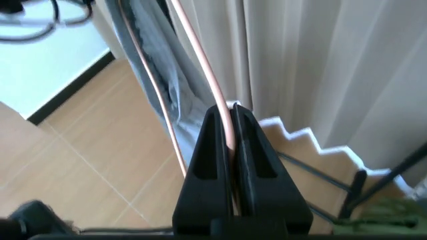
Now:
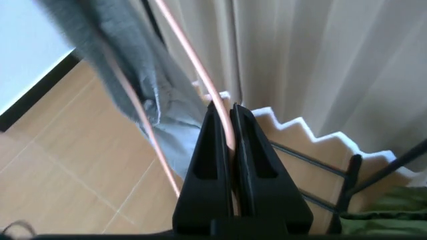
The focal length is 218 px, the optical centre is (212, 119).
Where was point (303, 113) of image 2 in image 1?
[311, 123]
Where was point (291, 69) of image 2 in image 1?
[297, 81]
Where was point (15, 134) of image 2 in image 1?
[47, 127]
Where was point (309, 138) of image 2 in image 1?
[316, 150]
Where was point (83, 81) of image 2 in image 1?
[109, 83]
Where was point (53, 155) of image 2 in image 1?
[77, 149]
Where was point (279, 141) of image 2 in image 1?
[287, 151]
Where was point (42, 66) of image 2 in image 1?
[75, 68]
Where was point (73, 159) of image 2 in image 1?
[94, 153]
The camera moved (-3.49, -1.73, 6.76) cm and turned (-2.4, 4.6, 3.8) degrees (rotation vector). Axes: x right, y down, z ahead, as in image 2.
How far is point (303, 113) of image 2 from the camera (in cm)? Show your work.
Match in image 1: (311, 123)
Lens distortion: small
Without the rotation = (311, 123) rotated by (2.4, -4.6, -3.8) degrees = (290, 108)
Parallax in x = 290 - 303 = -13 px
Pixels from centre = 290 - 212 = 78 px
Depth = (focal length * move right - pixels from centre * move ahead) / parallax = (218 * (-3.49) - 78 * 6.76) / (-13) = (-760.82 - 527.28) / (-13) = -1288.1 / (-13) = 99.1 cm
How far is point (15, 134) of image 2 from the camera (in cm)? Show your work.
Match in image 1: (47, 127)
Lens distortion: small
Without the rotation = (47, 127) rotated by (2.4, -4.6, -3.8) degrees = (19, 130)
Parallax in x = 19 - 15 = 4 px, too small to triangulate
Estimated depth ~ 138.3 cm
